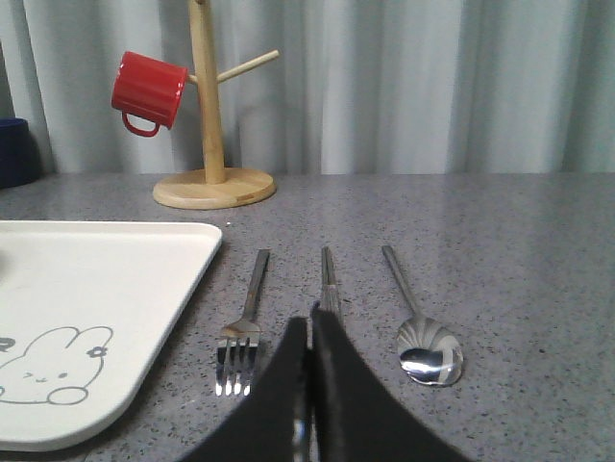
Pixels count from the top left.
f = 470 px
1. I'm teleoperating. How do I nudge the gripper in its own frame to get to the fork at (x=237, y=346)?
left: 41 millimetres, down: 88 millimetres and forward: 125 millimetres
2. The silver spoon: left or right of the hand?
right
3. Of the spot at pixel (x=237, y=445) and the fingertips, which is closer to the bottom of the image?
the spot at pixel (x=237, y=445)
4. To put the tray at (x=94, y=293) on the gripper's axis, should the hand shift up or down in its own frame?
down
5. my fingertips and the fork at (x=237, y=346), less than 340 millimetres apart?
yes
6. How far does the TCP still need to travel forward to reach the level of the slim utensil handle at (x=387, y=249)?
~283 millimetres
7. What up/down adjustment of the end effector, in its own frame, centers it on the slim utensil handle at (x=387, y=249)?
down: 100 millimetres
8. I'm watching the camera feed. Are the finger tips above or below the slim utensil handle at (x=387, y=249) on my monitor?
below
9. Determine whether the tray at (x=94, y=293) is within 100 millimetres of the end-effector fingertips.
no
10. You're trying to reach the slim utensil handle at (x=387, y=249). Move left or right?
right
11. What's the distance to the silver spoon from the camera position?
~271 millimetres
